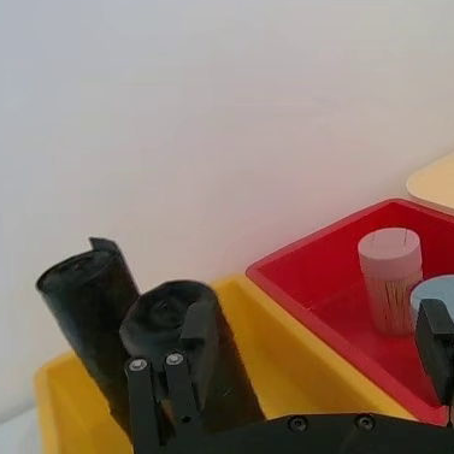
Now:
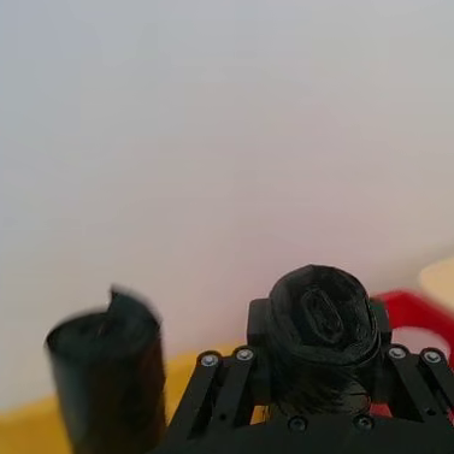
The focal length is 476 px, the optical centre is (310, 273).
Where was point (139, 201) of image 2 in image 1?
[95, 208]
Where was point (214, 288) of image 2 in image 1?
[190, 265]
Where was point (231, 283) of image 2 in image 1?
[205, 257]
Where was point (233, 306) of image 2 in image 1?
[212, 277]
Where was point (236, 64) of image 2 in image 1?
[142, 65]
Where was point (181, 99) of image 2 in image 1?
[102, 111]
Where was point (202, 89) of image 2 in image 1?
[119, 97]
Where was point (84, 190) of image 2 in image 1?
[45, 211]
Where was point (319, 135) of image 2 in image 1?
[245, 104]
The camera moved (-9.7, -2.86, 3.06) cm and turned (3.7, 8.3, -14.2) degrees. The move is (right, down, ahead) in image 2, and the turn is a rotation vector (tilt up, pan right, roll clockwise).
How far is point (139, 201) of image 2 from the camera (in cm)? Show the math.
In image 1: (95, 208)
Lens distortion: small
Corrected for the turn = (95, 208) rotated by (-3.7, -8.3, 14.2) degrees = (30, 172)
Parallax in x = 30 - 139 = -109 px
Pixels from centre = 30 - 310 = -280 px
Depth = (focal length · move right - pixels from centre · move ahead) / parallax = (476 · (-9.7) - (-280) · 3.06) / (-109) = (-4617.2 - (-856.8)) / (-109) = -3760.4 / (-109) = 34.5 cm
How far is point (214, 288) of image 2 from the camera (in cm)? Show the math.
In image 1: (190, 265)
Lens distortion: small
Corrected for the turn = (190, 265) rotated by (-3.7, -8.3, 14.2) degrees = (116, 256)
Parallax in x = 116 - 214 = -98 px
Pixels from centre = 116 - 310 = -194 px
Depth = (focal length · move right - pixels from centre · move ahead) / parallax = (476 · (-9.7) - (-194) · 3.06) / (-98) = (-4617.2 - (-593.64)) / (-98) = -4023.56 / (-98) = 41.1 cm
